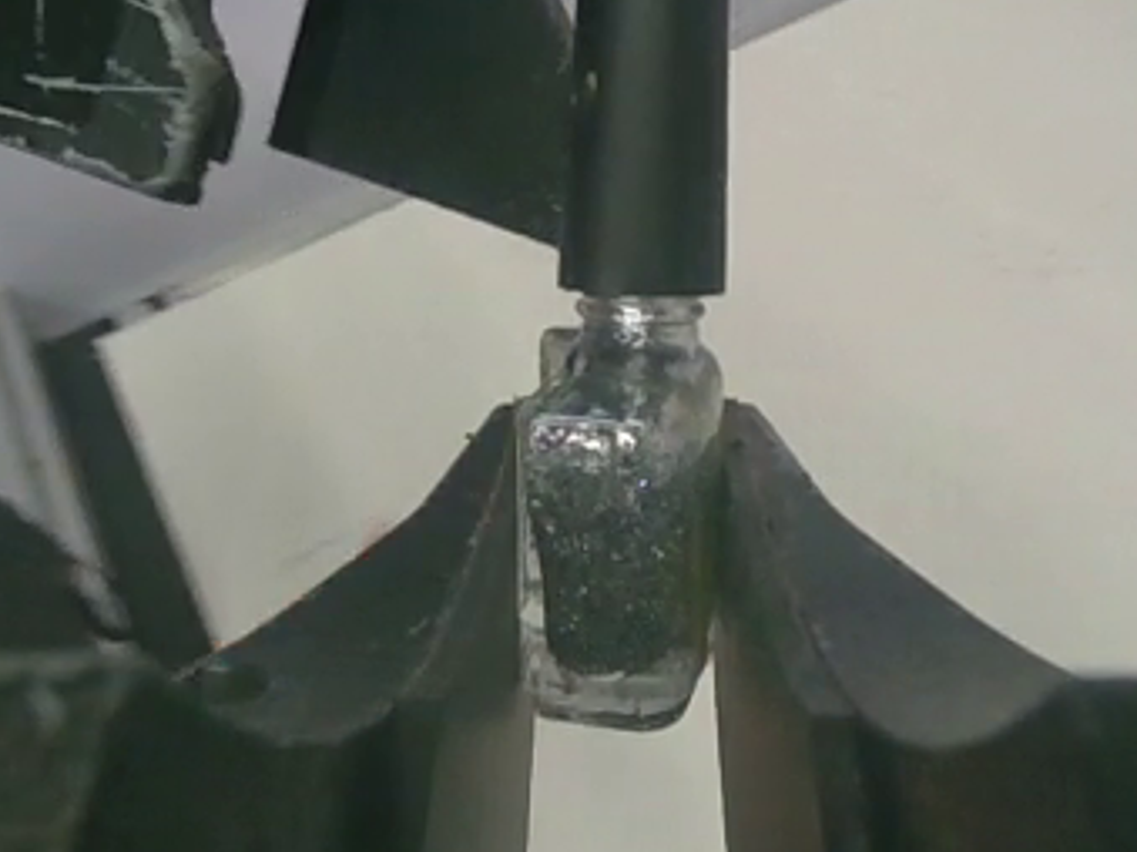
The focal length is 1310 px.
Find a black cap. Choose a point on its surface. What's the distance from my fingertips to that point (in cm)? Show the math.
Where the fingertips would meet: at (629, 436), depth ≈ 14.9 cm
Black cap: at (648, 72), depth ≈ 12.4 cm
Forward = object depth - fingertip depth = 12.4 - 14.9 = -2.5 cm
Right of the fingertips ≈ 0.2 cm
Down from the fingertips ≈ -3.7 cm
Total distance = sqrt(forward^2 + right^2 + down^2) = sqrt((-2.5)^2 + 0.2^2 + (-3.7)^2) = 4.5 cm
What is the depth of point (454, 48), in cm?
22.1
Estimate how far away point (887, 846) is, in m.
0.05
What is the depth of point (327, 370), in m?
0.72
